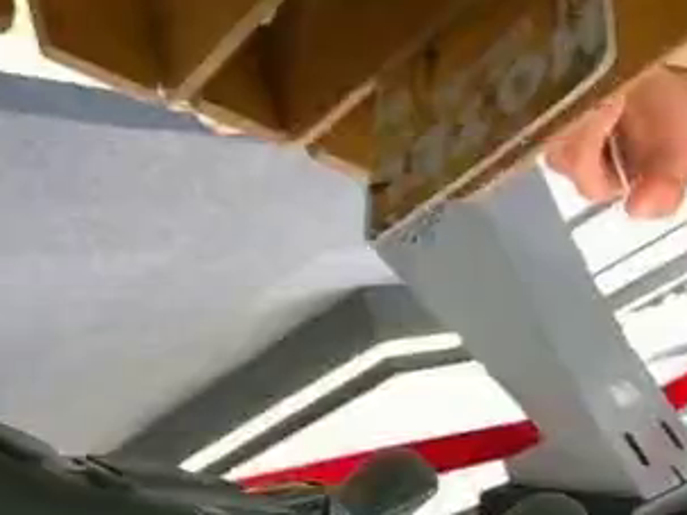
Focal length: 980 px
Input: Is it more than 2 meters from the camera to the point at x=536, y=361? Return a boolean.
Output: False
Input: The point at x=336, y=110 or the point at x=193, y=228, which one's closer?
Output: The point at x=336, y=110.
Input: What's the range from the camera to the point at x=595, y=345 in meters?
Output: 1.22 meters.
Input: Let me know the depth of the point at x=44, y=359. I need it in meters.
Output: 2.67 meters.
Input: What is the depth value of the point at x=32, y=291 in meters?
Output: 2.31 meters.
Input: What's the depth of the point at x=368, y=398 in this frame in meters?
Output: 3.05 meters.
